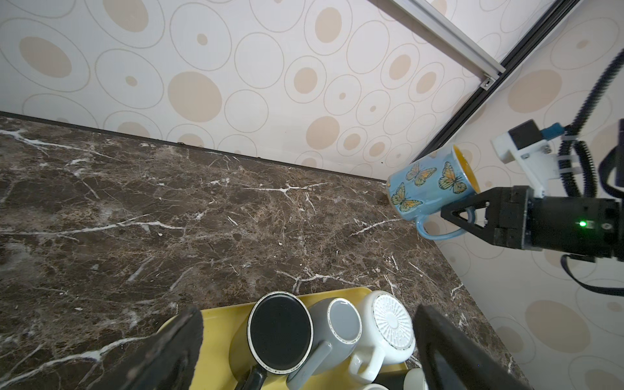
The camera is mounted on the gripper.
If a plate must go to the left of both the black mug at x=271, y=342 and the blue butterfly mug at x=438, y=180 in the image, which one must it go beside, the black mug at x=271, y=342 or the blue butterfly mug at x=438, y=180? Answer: the black mug
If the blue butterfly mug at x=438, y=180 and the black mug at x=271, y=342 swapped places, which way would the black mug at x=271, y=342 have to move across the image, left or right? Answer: right
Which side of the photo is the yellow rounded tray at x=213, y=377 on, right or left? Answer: left
